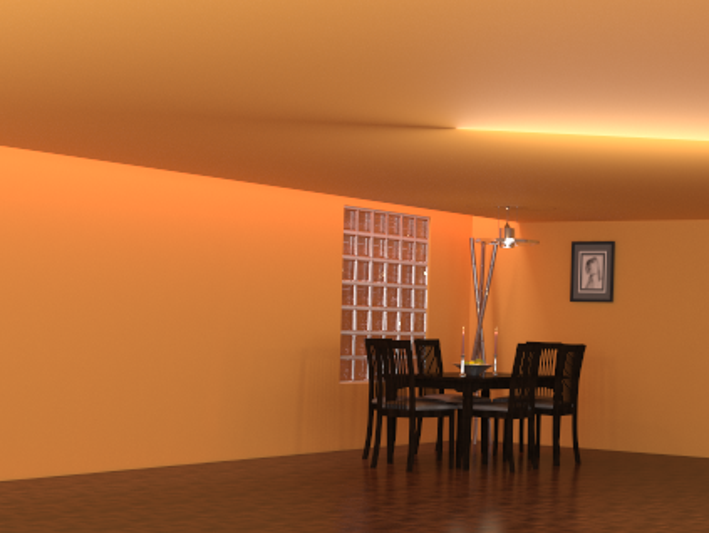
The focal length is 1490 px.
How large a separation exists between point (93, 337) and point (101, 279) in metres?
0.34

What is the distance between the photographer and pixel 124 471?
8.65m

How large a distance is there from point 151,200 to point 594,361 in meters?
3.82

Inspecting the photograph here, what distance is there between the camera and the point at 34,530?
621 cm

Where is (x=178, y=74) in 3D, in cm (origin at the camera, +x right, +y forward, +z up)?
(-59, 514, 64)

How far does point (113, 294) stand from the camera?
28.5 ft

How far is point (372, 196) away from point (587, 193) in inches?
58.9

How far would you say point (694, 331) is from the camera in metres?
10.6

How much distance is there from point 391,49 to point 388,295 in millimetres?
6449

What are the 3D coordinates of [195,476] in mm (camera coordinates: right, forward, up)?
(-897, 8455, -1192)

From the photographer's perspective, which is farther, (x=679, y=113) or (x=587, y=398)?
(x=587, y=398)

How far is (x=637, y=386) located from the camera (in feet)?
35.6

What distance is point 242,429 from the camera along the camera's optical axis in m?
9.58

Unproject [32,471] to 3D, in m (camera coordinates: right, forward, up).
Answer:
(-1.74, 8.21, -1.12)

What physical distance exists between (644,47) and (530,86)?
2.64ft

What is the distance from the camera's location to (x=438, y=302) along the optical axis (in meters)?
11.4

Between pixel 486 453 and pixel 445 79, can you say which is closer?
pixel 445 79

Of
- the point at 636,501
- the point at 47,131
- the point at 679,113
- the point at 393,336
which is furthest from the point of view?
the point at 393,336

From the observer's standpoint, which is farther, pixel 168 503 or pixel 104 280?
pixel 104 280

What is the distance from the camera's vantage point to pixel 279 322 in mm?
9879

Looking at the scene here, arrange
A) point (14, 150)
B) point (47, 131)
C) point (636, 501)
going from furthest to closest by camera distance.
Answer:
point (14, 150) > point (636, 501) > point (47, 131)

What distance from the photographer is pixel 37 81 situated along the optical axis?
5.42m

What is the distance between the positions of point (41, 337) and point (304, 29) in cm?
443
